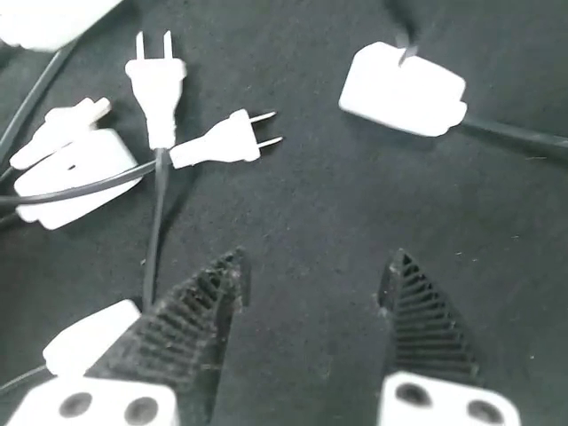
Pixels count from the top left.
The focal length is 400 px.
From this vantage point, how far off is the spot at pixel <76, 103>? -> around 19.1 centimeters
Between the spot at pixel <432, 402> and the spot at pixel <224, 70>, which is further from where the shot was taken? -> the spot at pixel <224, 70>
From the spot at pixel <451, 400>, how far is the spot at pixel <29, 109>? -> around 20.3 centimeters
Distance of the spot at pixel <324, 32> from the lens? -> around 18.9 centimeters
